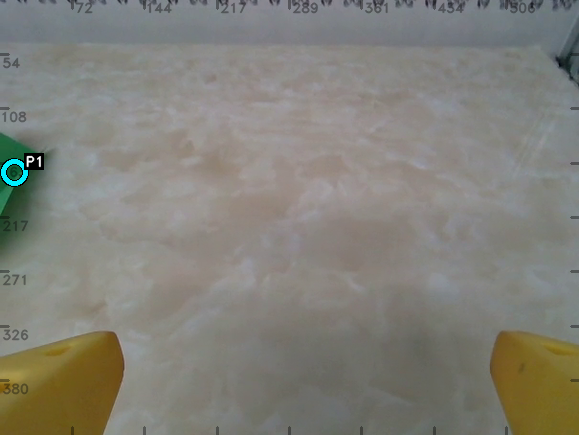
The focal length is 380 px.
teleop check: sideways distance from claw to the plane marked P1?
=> Left: 21.5 cm
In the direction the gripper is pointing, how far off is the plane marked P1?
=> 19.1 cm
